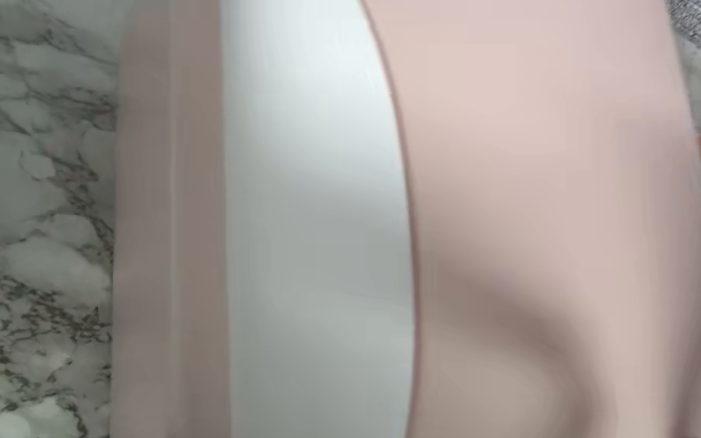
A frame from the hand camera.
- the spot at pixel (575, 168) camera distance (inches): 4.1
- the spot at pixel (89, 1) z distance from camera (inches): 8.7
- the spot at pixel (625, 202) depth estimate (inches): 4.4
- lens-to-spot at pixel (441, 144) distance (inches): 3.5
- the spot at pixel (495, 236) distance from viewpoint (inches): 3.6
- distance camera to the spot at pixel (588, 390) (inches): 3.8
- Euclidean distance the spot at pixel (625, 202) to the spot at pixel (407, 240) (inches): 2.4
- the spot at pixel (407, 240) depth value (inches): 3.3
